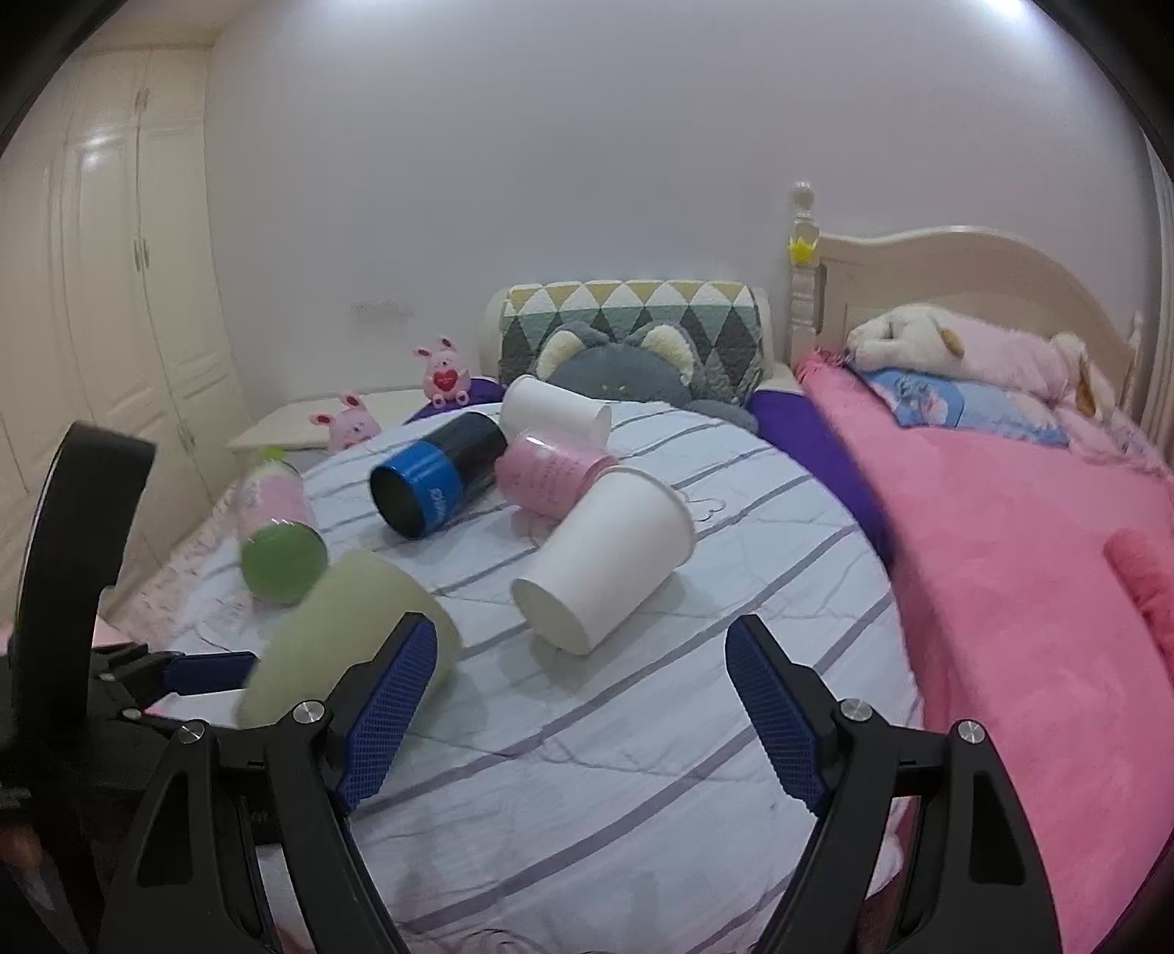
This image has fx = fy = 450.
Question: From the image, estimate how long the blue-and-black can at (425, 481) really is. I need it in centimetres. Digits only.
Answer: 12.0

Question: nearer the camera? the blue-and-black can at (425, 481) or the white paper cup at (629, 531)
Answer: white paper cup

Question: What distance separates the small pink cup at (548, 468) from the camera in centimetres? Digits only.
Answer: 30.5

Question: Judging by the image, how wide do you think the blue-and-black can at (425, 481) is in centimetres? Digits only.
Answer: 6.1

